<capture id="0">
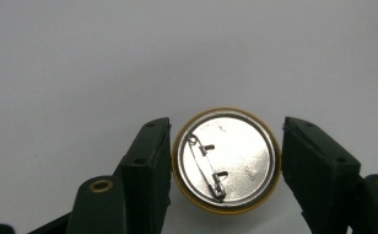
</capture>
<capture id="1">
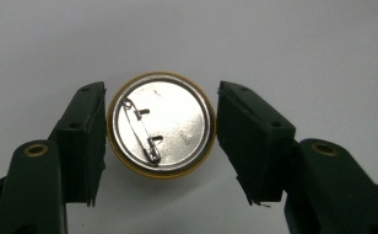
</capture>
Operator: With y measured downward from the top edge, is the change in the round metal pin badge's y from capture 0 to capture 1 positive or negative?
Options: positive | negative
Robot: negative
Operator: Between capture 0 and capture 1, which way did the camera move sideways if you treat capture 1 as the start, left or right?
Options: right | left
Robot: left
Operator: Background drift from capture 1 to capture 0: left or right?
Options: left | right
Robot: right
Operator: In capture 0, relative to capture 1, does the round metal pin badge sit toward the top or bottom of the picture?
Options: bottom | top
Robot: bottom
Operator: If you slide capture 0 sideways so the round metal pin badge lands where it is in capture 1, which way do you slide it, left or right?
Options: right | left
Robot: left
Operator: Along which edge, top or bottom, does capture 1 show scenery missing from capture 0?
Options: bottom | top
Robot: bottom
